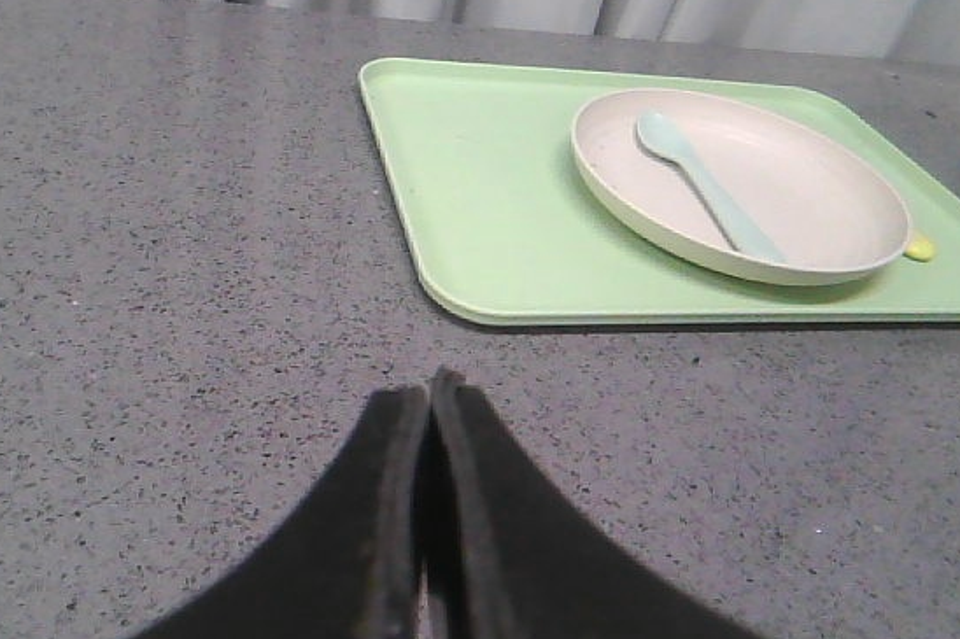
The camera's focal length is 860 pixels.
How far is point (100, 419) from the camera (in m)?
0.316
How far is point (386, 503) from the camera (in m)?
0.086
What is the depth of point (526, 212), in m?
0.479
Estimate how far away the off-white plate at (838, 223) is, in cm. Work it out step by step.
Physical span ≈ 19.0 cm
Edge pixels: (571, 131), (903, 248)
Span in the image = √((903 - 571)² + (248 - 131)²) = 352 px
Distance = focal length × physical span / span in the image = 860 × 19.0 / 352 = 46.4 cm
